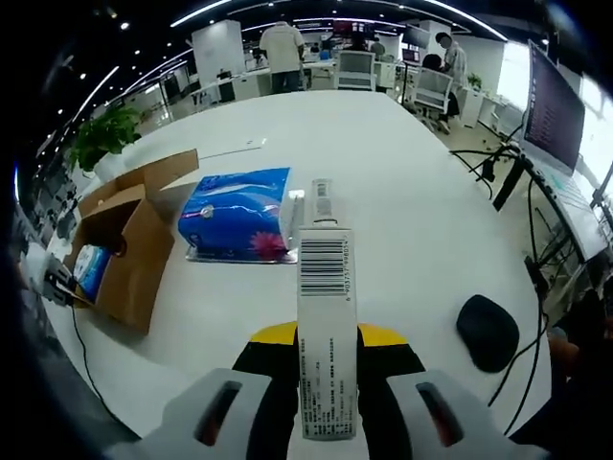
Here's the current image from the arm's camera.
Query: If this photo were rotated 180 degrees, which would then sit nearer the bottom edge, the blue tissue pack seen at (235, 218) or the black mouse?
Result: the blue tissue pack
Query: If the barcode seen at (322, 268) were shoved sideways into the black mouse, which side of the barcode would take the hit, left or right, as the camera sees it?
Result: right
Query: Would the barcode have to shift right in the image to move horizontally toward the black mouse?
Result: yes
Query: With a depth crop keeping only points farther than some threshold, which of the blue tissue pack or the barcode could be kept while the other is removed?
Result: the blue tissue pack
